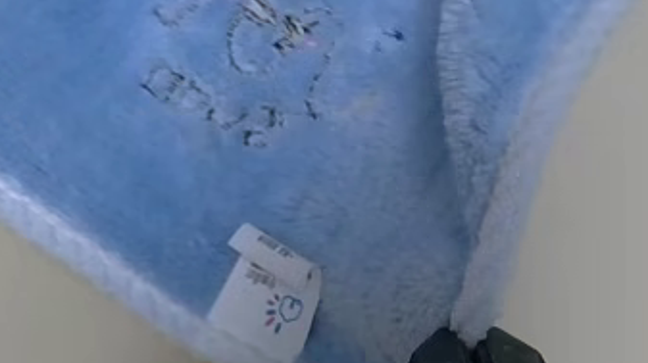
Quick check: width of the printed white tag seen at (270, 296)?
Approx. 2.0 centimetres
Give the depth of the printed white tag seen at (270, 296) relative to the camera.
Approx. 15.1 centimetres
